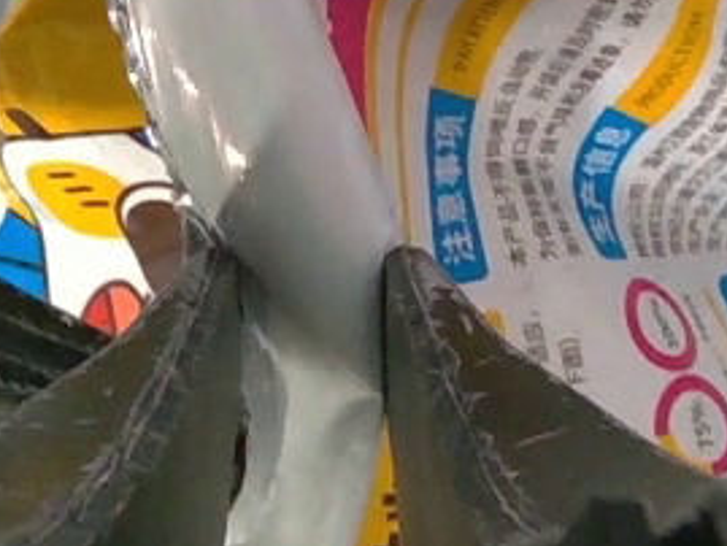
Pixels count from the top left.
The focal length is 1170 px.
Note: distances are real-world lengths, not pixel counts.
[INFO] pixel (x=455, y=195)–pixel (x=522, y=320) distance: 2.2 cm
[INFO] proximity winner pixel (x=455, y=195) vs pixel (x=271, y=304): pixel (x=271, y=304)
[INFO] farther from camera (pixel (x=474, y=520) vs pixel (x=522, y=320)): pixel (x=522, y=320)
